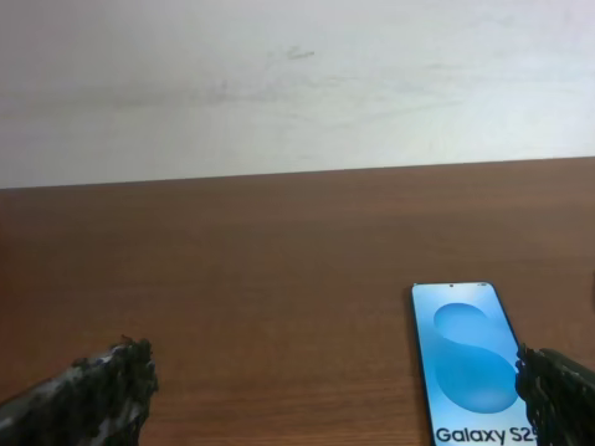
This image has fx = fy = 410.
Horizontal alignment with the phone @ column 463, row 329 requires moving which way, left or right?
right
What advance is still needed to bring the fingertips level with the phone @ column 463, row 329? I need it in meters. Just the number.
0.181
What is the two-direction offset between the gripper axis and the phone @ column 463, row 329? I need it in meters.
0.095 right; 0.145 down
